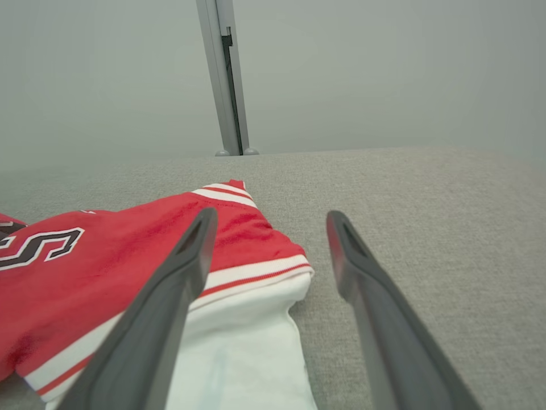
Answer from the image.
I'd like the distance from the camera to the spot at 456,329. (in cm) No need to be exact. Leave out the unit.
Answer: 16
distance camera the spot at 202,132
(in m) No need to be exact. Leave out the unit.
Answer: 0.65
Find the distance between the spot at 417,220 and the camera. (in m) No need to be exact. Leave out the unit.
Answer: 0.24
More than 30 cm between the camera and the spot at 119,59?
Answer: Yep
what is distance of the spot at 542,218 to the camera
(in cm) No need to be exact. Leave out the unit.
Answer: 23
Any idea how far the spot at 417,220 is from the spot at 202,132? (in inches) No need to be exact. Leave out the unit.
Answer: 21
